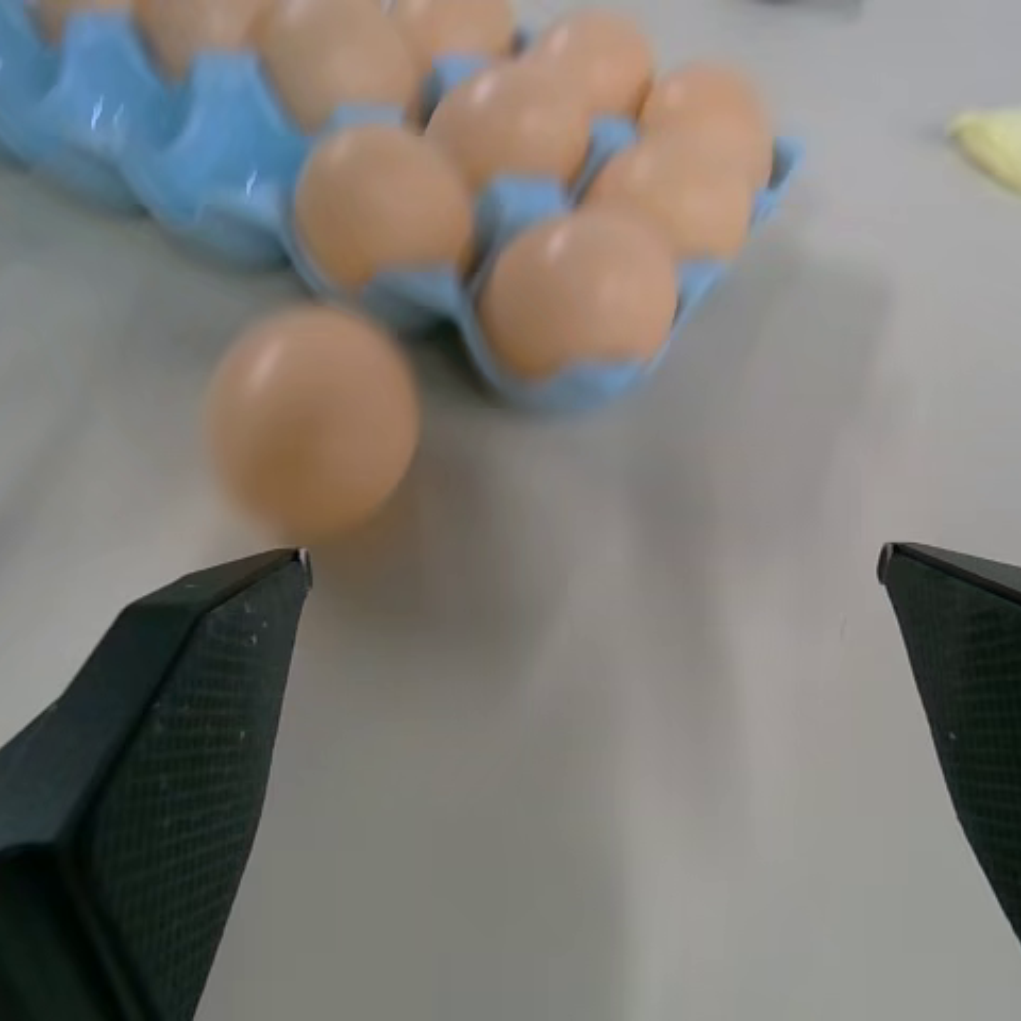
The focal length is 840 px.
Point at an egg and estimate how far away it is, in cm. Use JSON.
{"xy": [315, 420], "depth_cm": 15.2}
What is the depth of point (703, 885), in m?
0.137
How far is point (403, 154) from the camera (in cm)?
19.2
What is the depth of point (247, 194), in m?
0.205
